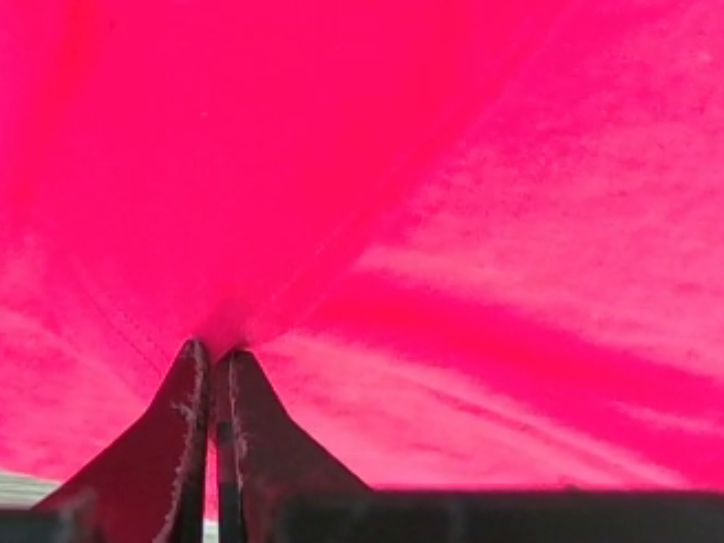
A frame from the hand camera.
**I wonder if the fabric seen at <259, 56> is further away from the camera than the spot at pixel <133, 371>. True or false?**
False.

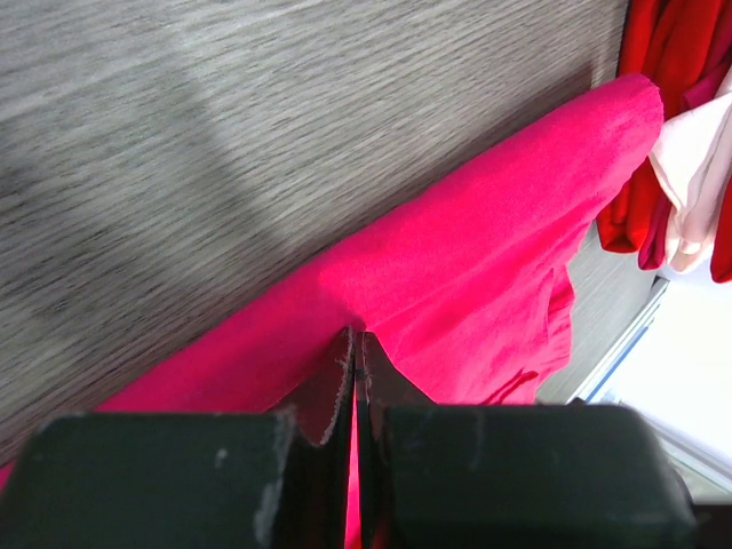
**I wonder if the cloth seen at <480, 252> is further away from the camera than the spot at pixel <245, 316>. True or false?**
True.

